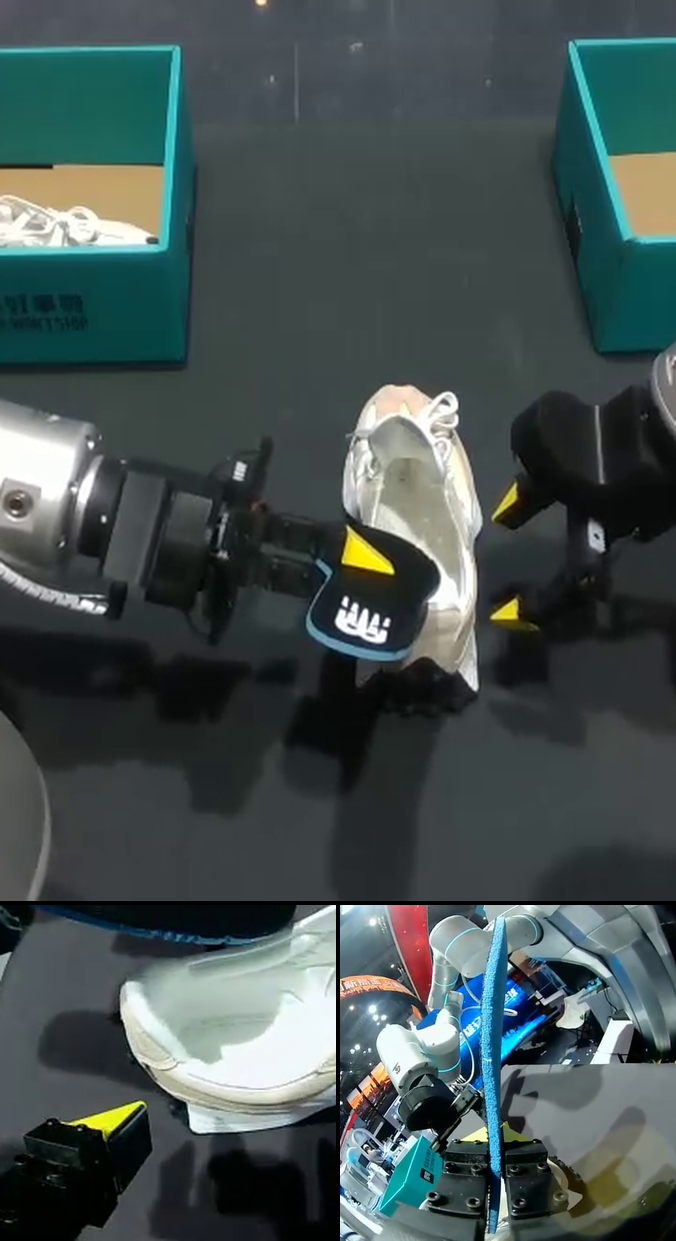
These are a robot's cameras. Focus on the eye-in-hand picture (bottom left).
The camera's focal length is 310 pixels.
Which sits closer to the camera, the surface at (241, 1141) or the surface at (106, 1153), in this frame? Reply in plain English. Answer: Of the surface at (241, 1141) and the surface at (106, 1153), the lower depth value goes to the surface at (106, 1153).
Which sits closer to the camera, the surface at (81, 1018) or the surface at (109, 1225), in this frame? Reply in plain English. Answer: Of the surface at (81, 1018) and the surface at (109, 1225), the lower depth value goes to the surface at (109, 1225).
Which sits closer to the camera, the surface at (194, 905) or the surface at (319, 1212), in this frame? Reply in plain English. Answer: Of the surface at (194, 905) and the surface at (319, 1212), the lower depth value goes to the surface at (194, 905).
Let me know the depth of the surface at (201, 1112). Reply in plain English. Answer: From where the picture was taken, the surface at (201, 1112) is about 194 millimeters away.
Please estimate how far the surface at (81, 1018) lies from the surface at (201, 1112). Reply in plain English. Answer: The direct distance between the surface at (81, 1018) and the surface at (201, 1112) works out to 158 millimeters.
